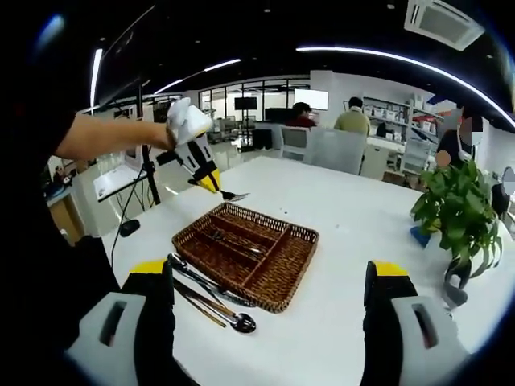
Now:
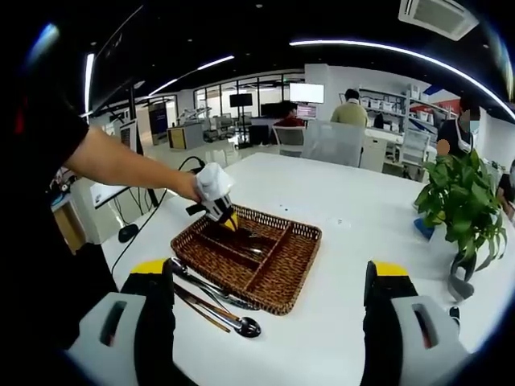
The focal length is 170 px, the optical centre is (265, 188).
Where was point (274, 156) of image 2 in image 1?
[276, 160]
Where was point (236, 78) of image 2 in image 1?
[242, 81]
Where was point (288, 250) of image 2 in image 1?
[286, 251]
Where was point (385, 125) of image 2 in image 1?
[387, 134]
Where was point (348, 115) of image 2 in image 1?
[351, 123]
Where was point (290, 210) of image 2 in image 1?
[289, 213]
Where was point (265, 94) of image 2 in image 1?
[270, 98]
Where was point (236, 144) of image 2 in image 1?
[239, 147]
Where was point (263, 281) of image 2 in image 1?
[260, 280]
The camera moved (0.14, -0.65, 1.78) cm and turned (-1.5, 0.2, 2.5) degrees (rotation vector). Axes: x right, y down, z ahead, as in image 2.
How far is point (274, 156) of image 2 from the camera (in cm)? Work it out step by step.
Match in image 1: (276, 160)
Lens distortion: small
Without the rotation = (276, 160) rotated by (1.5, -0.2, -2.5) degrees = (274, 155)
Shift in y = 155 - 156 = -1 px, too small to triangulate
Depth ≈ 124.2 cm
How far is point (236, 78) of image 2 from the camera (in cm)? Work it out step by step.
Match in image 1: (242, 81)
Lens distortion: too large to triangulate
Depth ≈ 506.4 cm
